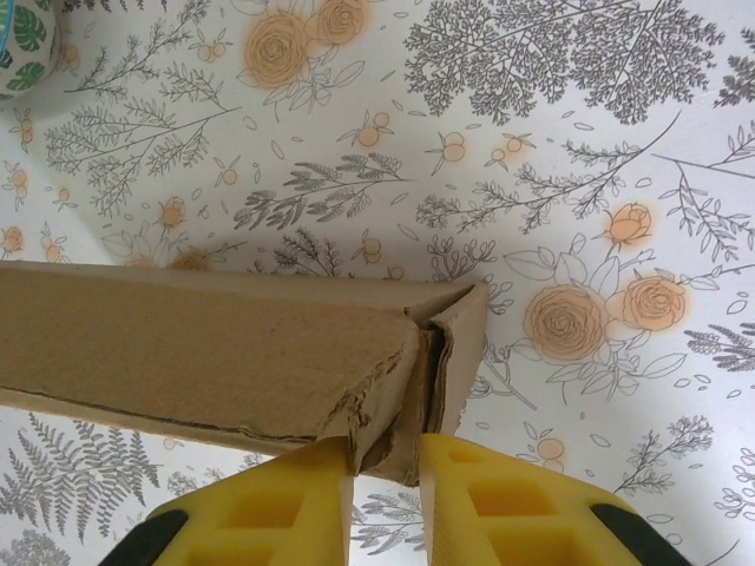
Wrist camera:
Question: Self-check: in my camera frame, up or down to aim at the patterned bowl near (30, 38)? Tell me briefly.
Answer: Up, toward the patterned bowl.

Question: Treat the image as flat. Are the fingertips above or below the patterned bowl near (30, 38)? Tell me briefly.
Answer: In the image, the fingertips are below the patterned bowl near (30, 38).

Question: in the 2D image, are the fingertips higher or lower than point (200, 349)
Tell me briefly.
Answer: In the 2D image, the fingertips appear lower than point (200, 349).

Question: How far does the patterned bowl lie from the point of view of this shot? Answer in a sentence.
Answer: I'd say 10.5 inches.

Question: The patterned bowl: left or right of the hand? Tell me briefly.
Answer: Should be left.

